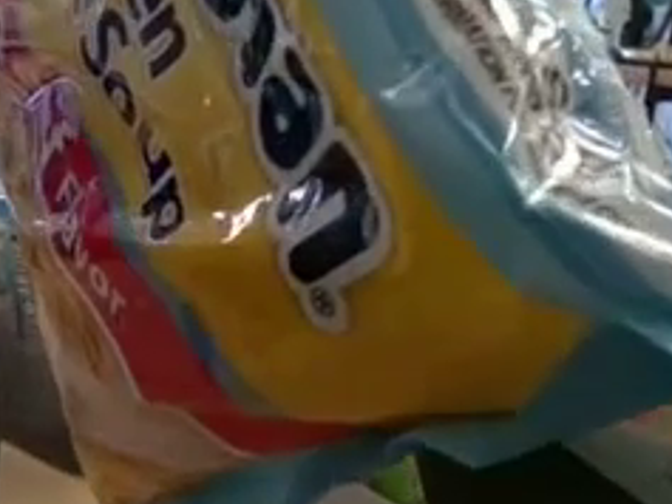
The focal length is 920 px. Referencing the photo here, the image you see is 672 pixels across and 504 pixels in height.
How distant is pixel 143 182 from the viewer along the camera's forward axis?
8.5 cm

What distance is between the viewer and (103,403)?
0.299ft

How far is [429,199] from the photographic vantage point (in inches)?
2.68

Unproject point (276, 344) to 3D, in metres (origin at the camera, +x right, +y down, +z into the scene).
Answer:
(-0.005, 0.008, 0.077)

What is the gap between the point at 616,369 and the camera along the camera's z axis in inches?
2.71

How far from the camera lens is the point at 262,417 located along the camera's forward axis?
8.0cm

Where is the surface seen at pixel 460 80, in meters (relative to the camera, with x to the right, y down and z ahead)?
(0.008, -0.012, 0.069)

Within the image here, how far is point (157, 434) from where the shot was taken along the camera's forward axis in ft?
0.29

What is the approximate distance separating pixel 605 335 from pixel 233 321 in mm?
29

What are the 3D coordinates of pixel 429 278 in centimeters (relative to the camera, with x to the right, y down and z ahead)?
(0.6, 0.2, 6.9)

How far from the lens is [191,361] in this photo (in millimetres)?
83

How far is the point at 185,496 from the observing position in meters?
0.09

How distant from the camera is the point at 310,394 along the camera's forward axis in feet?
0.25
